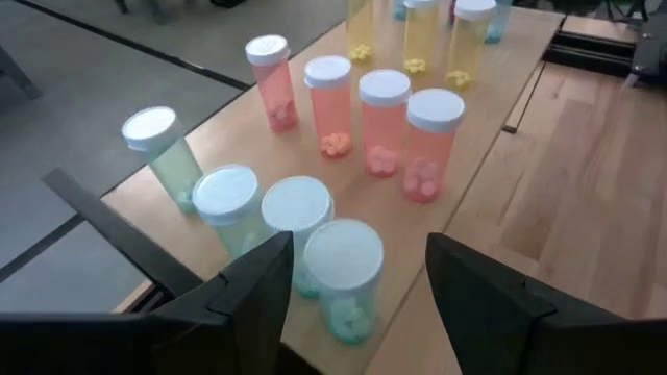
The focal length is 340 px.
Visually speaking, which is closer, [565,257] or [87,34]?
[565,257]

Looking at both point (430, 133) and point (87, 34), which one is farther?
point (87, 34)

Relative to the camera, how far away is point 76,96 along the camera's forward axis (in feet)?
7.18

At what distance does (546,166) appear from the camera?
39.7 cm

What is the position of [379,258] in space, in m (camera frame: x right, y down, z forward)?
(0.014, 0.022, 0.110)

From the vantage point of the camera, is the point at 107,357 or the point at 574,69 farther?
the point at 574,69

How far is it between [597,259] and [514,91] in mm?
189

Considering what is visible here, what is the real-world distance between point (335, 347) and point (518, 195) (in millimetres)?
307

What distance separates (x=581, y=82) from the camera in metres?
0.49

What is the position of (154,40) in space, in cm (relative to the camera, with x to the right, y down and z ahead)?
(-141.6, -117.7, 261.9)

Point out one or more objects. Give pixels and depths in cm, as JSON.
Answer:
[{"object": "shelf", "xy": [490, 115], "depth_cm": 24.1}, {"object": "medicine bottles", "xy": [385, 131], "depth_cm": 18.6}]

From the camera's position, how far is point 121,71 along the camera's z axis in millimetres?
2358

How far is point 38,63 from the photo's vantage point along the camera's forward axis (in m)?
2.53

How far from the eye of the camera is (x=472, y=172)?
20.7 centimetres

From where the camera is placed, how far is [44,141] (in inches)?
75.22

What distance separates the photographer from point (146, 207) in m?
0.21

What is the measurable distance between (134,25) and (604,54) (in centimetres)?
336.7

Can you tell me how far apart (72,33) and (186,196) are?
365.4 centimetres
